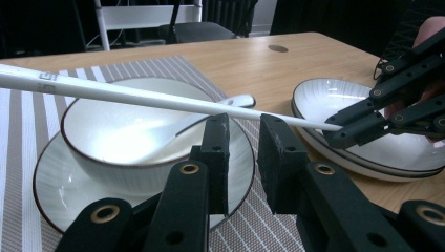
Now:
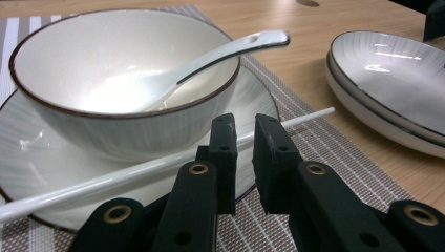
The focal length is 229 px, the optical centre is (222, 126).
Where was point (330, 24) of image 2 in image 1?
[297, 68]
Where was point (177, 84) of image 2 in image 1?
[176, 136]
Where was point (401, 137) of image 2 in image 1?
[347, 164]
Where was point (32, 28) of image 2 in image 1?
hidden
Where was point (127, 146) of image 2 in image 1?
[145, 185]
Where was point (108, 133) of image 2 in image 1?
[134, 177]
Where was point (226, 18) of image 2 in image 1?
[209, 66]
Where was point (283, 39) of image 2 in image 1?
[251, 102]
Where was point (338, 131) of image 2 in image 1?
hidden
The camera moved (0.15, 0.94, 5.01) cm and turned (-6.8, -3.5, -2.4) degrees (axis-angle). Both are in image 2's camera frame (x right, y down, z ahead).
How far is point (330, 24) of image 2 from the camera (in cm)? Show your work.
Match in image 1: (297, 68)
Lens distortion: small
Without the rotation = (297, 68) rotated by (6.8, 3.5, 2.4) degrees = (319, 40)
Disparity in y = 40 - 24 = 16 px
Pixels from centre = 40 - 126 = -86 px
Depth = (focal length * move down - pixels from centre * move ahead) / disparity = (229 * 0.94 - (-86) * 5.01) / 16 = (215.26 - (-430.86)) / 16 = 646.12 / 16 = 40.4 cm
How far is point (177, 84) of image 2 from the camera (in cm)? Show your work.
Match in image 1: (176, 136)
Lens distortion: small
Without the rotation = (176, 136) rotated by (6.8, 3.5, 2.4) degrees = (191, 107)
Disparity in y = 107 - 84 = 23 px
Pixels from centre = 107 - 126 = -19 px
Depth = (focal length * move down - pixels from centre * move ahead) / disparity = (229 * 0.94 - (-19) * 5.01) / 23 = (215.26 - (-95.19)) / 23 = 310.45 / 23 = 13.5 cm
